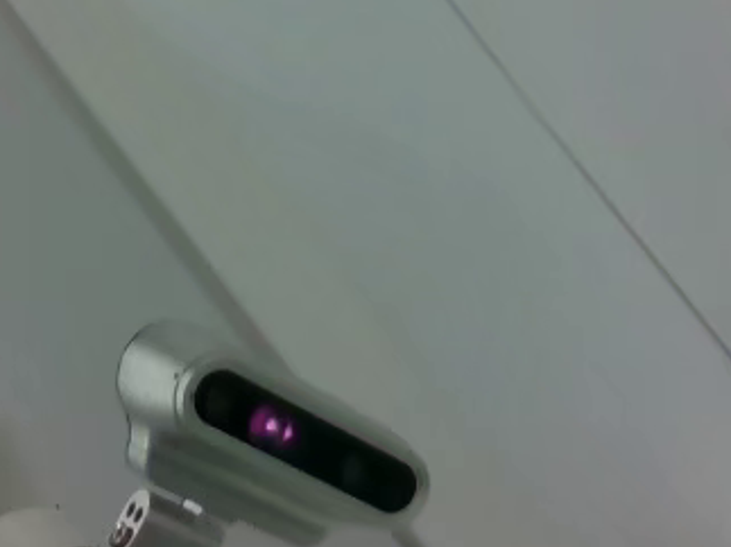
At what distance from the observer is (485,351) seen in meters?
0.995

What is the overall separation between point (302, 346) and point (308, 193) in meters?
0.342

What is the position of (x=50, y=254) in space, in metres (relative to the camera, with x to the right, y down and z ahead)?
(-0.340, -0.021, 1.467)

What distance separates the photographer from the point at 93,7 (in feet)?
3.942

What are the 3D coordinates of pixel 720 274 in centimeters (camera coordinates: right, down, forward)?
(17.9, 0.0, 70.6)

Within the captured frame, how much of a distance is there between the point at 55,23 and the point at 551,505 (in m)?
0.674

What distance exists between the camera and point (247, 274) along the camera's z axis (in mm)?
1373

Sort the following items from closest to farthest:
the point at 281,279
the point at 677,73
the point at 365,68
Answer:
the point at 677,73
the point at 365,68
the point at 281,279

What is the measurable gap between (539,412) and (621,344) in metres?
0.169

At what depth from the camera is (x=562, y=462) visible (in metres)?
1.014

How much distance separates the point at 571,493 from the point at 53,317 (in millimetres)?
659

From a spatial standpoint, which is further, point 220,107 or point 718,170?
point 220,107

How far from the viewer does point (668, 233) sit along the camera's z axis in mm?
718

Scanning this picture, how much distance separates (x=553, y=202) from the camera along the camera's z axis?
2.580ft

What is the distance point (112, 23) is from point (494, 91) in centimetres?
53.2

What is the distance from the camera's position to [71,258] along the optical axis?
4.824ft

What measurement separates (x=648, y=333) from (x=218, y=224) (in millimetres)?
627

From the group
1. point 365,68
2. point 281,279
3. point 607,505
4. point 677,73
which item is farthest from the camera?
point 281,279

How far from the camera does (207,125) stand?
1.155 meters

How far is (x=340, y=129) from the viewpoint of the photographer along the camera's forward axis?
941mm

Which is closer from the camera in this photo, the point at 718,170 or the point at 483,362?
the point at 718,170

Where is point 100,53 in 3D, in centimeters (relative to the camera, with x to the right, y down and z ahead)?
(-24.9, -20.8, 127.5)

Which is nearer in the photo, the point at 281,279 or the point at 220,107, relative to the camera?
the point at 220,107
